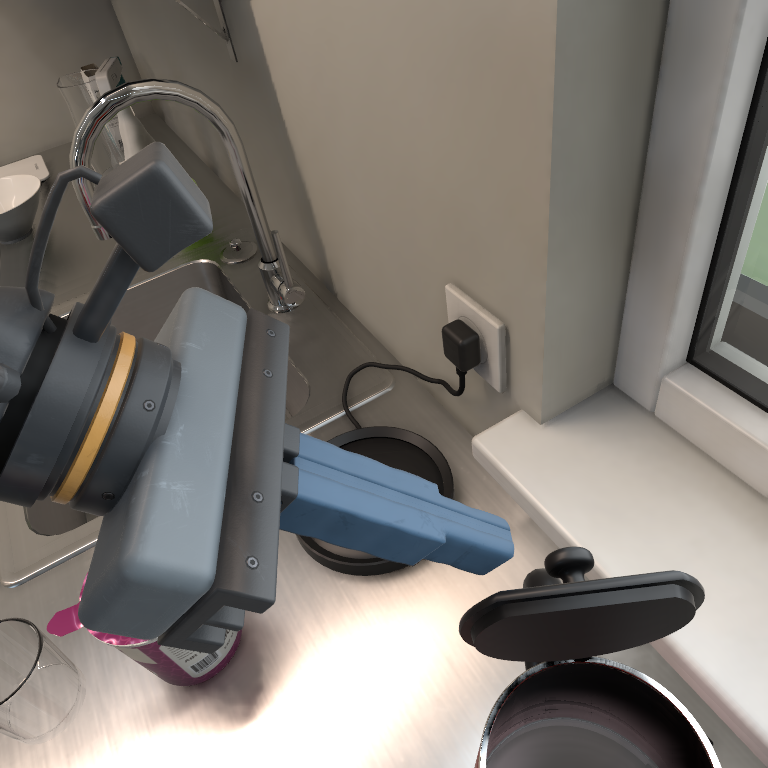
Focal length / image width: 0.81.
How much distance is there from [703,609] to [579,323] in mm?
231

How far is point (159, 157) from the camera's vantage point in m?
0.164

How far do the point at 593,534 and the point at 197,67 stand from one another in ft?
3.330

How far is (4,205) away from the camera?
4.290ft

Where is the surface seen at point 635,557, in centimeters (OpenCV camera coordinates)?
(19.0, 13.1, 47.4)

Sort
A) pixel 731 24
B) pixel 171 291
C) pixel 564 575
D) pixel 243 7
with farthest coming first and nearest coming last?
1. pixel 171 291
2. pixel 243 7
3. pixel 731 24
4. pixel 564 575

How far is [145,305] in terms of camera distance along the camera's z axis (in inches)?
43.75

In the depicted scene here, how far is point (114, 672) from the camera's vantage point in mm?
597

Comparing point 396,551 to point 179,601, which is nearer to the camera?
point 179,601

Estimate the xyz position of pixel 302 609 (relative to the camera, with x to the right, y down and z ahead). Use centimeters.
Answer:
(-8.0, 22.0, 61.4)

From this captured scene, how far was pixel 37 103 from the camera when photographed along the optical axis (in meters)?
1.574

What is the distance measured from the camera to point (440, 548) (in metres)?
0.283

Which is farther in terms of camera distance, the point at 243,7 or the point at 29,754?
the point at 243,7

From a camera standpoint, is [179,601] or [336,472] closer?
[179,601]

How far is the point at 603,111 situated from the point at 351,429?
473 millimetres

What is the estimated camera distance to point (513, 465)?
551 millimetres

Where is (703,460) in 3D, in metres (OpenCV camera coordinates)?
(0.267, 0.064, 0.526)

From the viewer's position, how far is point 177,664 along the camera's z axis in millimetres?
536

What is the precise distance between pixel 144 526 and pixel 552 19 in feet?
1.101

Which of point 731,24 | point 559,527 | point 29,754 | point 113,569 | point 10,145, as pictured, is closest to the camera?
point 113,569

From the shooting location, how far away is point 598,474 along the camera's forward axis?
1.744ft

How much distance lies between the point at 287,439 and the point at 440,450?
0.494m

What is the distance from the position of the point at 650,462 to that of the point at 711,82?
294mm
